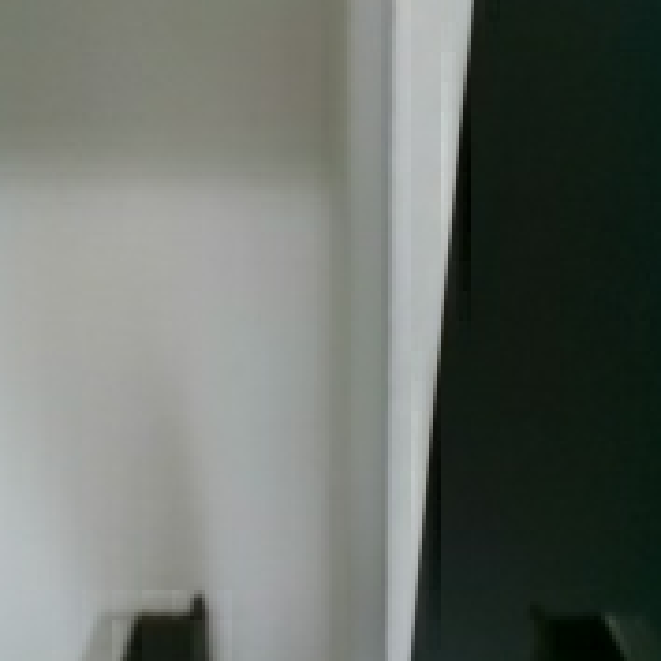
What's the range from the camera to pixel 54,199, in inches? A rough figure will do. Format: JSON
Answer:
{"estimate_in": 7}
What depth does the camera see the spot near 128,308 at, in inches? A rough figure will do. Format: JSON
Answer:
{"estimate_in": 7}
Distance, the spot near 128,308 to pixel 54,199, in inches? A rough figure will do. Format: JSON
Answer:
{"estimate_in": 1}
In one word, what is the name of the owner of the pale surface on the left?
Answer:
Unknown
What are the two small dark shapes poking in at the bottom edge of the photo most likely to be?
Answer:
The gripper's fingertips
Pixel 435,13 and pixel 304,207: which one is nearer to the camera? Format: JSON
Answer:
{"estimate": "pixel 435,13"}
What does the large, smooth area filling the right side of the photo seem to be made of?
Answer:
Can't tell for sure; it's just plain and dark
